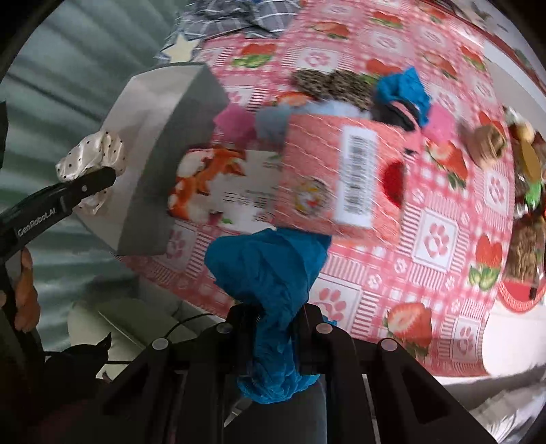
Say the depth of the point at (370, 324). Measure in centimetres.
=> Roughly 23.3 cm.
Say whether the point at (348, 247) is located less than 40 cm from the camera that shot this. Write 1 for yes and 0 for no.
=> 1
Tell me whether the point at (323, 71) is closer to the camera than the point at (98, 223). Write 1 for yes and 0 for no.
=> 0
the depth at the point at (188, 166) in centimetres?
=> Roughly 22.9 cm.
